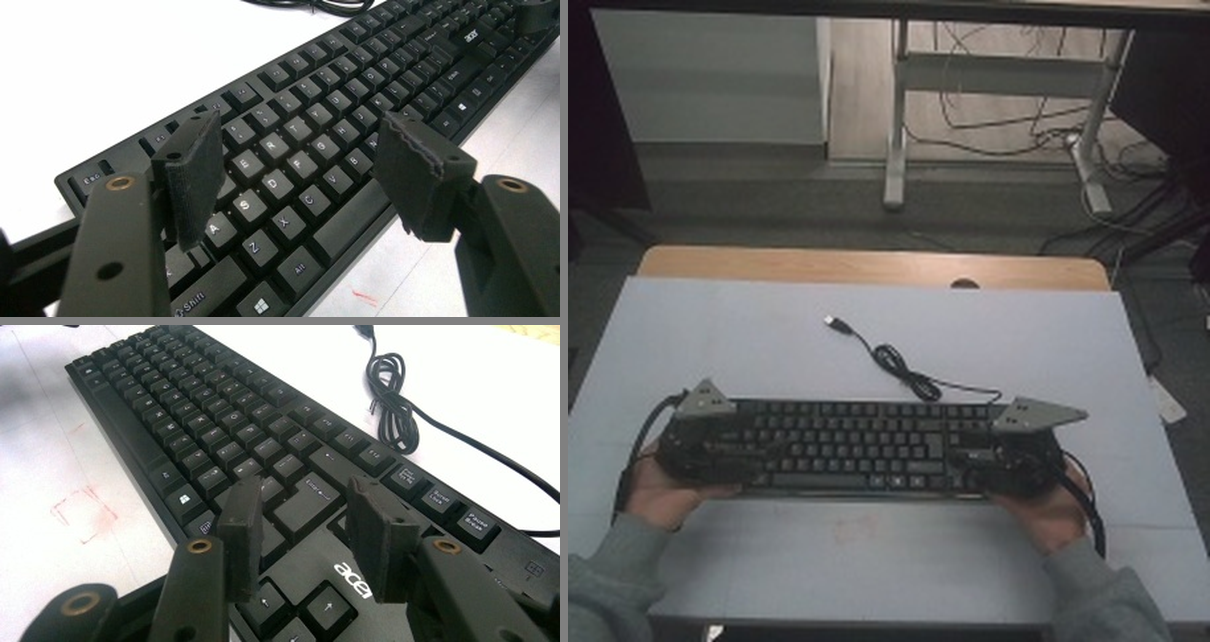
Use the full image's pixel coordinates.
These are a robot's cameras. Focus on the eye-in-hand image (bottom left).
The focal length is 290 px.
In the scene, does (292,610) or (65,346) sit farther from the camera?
(65,346)

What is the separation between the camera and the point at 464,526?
0.133 metres

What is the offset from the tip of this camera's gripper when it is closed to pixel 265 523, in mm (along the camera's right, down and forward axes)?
(-16, 12, 32)

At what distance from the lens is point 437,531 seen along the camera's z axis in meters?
0.136

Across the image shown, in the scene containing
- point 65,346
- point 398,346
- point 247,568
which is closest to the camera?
point 247,568

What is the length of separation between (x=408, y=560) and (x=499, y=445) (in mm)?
175

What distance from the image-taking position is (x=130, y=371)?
25.5 cm

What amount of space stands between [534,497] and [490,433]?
0.055 m

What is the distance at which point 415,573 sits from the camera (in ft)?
0.231

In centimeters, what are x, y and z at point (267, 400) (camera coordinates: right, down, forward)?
(-0.8, -6.1, 21.0)

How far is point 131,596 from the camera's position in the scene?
0.062m

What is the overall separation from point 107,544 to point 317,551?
4.81 inches

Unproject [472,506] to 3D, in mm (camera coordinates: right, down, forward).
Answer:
(96, 11, 141)

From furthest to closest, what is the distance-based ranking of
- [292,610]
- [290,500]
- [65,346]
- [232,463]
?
[65,346], [232,463], [290,500], [292,610]

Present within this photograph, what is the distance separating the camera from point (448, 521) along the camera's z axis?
0.455ft

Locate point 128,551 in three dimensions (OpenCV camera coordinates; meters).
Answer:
(-0.086, 0.039, 0.163)

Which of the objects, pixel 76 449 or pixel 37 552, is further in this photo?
pixel 76 449

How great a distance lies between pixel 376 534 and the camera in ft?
0.254

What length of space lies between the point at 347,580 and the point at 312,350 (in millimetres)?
233

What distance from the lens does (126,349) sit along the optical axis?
0.273 metres

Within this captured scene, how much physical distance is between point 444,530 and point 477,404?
141mm

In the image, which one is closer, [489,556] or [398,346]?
[489,556]

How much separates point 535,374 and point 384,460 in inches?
7.62

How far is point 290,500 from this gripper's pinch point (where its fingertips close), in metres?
0.038

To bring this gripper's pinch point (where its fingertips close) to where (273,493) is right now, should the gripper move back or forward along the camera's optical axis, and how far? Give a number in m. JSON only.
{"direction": "forward", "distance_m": 0.041}

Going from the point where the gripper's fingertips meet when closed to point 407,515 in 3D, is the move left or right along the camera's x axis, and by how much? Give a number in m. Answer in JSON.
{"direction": "right", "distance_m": 0.025}

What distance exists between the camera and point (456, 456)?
0.189m
